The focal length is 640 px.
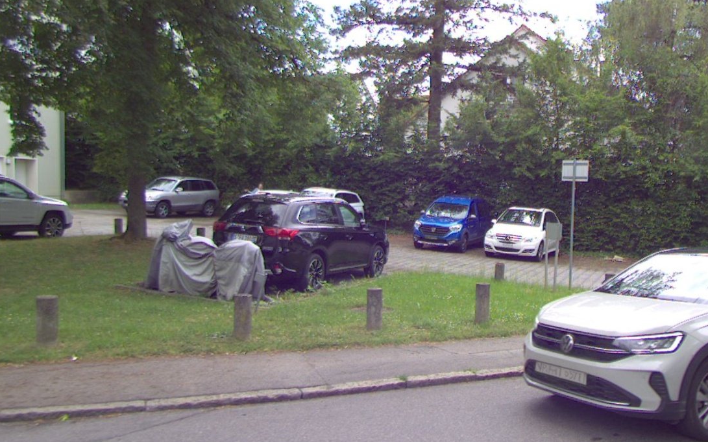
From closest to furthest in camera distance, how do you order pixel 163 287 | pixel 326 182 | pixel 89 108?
1. pixel 163 287
2. pixel 89 108
3. pixel 326 182

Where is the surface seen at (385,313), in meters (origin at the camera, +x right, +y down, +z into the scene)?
(0.47, 1.28, 9.18)

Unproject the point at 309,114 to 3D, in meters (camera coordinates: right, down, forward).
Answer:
(-1.23, -2.93, 18.61)

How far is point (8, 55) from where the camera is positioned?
48.4 feet

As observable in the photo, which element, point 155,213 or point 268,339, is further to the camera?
point 155,213

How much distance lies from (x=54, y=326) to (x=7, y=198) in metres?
10.4

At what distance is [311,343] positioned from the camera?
7.63 meters

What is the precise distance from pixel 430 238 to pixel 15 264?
1174cm

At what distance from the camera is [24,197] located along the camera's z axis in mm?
17075

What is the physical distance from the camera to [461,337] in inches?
323

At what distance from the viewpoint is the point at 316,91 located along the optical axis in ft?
57.3

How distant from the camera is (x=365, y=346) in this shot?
771 cm

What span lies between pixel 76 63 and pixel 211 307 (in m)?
6.83

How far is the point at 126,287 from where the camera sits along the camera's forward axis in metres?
10.7

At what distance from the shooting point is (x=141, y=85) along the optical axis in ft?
45.0

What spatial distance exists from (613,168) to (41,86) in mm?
16956

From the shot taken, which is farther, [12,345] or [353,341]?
[353,341]

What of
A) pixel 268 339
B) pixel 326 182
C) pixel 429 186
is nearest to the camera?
pixel 268 339

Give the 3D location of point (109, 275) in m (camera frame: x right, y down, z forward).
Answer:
(-4.24, 0.92, 11.78)

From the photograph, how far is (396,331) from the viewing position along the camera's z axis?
8221 mm

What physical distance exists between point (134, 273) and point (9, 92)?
20.5 ft

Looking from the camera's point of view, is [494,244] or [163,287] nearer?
[163,287]

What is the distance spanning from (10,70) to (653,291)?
15.2 m
